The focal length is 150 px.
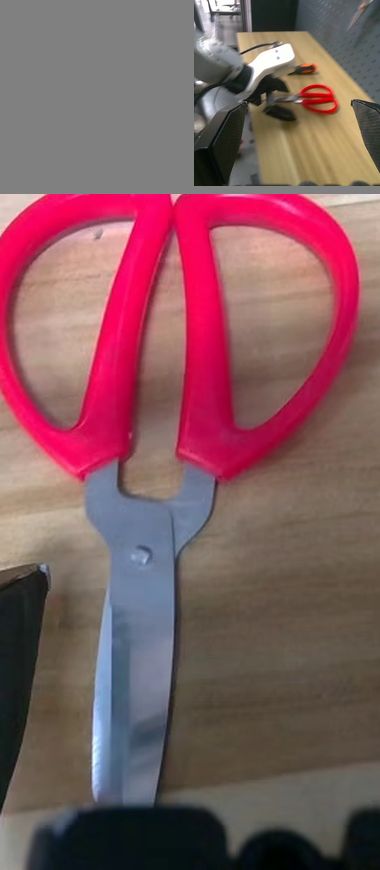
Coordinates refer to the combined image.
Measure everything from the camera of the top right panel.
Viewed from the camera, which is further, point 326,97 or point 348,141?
point 326,97

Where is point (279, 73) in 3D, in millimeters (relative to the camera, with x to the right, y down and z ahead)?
(-12, -31, 250)

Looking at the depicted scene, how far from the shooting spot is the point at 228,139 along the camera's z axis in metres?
0.073

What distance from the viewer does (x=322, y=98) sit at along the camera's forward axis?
358 millimetres

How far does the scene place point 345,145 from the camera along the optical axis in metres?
0.275

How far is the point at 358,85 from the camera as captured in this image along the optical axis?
39.7 cm

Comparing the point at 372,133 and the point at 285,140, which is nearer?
the point at 372,133

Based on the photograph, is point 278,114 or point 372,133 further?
point 278,114

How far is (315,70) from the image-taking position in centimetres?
42.9

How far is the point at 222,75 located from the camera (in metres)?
0.227

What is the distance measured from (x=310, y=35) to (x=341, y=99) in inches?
14.36

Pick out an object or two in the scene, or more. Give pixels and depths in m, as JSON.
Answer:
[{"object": "scissors", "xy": [317, 98], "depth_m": 0.355}]

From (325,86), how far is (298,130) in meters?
0.146

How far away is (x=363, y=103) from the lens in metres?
0.092

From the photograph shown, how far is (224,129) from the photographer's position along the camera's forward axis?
0.070m

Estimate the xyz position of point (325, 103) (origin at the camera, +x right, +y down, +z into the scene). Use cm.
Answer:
(8.7, 2.4, 34.7)

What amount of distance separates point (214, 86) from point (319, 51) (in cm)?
38.8

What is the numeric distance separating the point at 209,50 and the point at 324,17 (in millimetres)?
433
